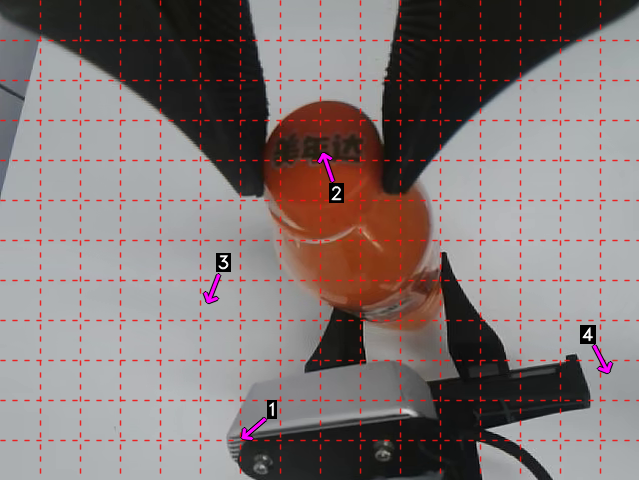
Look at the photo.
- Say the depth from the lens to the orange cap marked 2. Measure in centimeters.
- approximately 11.2 cm
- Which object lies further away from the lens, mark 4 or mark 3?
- mark 3
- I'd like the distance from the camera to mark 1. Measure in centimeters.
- approximately 17.8 cm
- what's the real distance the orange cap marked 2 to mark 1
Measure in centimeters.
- approximately 11.4 cm
